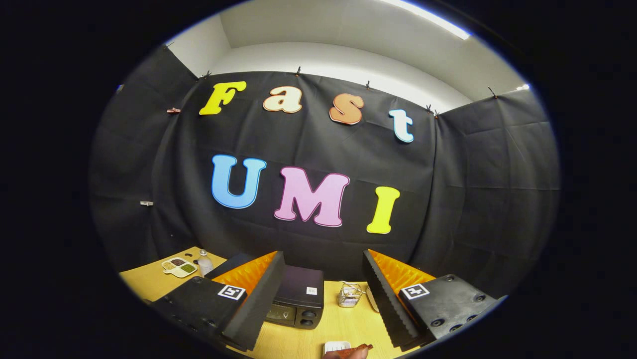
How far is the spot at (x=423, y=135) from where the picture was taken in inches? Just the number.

38.3

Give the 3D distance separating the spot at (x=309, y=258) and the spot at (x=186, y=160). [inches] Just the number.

38.8

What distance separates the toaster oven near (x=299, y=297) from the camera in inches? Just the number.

12.9

